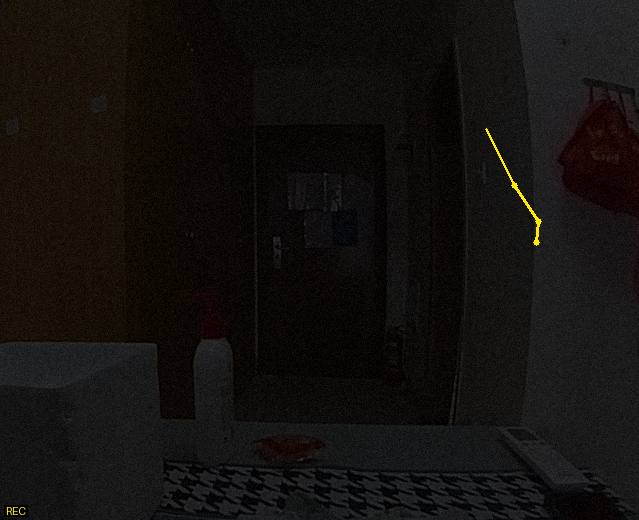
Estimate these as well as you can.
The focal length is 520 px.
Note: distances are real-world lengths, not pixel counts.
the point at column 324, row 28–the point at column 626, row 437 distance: 9.9 ft
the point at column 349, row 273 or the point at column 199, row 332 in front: the point at column 199, row 332
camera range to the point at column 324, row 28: 10.9 ft
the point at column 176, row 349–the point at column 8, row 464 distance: 6.1 ft
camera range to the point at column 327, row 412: 10.3 ft
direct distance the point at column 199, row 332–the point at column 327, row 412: 3.7 ft
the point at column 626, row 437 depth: 4.6 ft
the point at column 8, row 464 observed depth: 0.9 ft
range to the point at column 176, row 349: 6.8 ft
